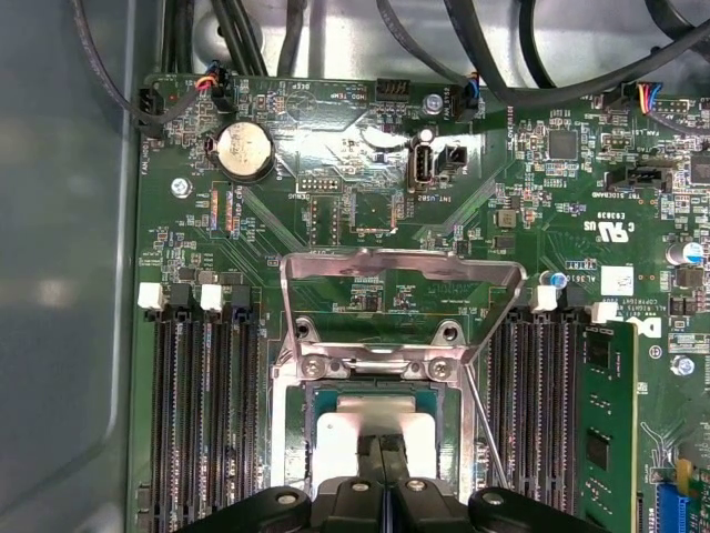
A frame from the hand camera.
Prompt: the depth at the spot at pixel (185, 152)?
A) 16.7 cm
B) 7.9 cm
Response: A) 16.7 cm

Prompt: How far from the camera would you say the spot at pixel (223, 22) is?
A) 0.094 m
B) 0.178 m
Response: B) 0.178 m

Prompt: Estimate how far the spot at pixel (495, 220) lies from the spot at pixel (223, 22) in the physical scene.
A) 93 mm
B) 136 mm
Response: B) 136 mm

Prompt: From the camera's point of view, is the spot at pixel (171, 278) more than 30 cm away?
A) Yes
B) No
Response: B) No

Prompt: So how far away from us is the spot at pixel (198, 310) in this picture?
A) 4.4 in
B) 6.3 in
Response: B) 6.3 in

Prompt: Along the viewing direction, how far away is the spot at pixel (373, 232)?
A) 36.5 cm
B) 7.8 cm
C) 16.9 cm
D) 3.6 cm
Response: C) 16.9 cm

